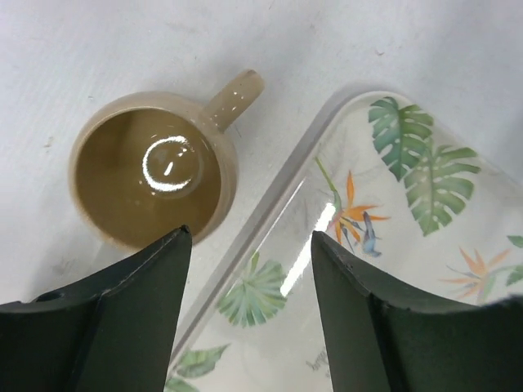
### If the wrist turned the camera away from the mug at (x=153, y=163), would it be turning left or right?
right

### Right or left: which direction should I push the mug at (x=153, y=163) to close its gap with the photo's centre line?
right

### Suppose you stand behind the camera facing the same way. Which shoulder, right or left, is the leaf-patterned tray at (x=409, y=199) farther from?
left

### If we cropped this photo down to only its right half, would the part of the leaf-patterned tray at (x=409, y=199) still be in it?
yes

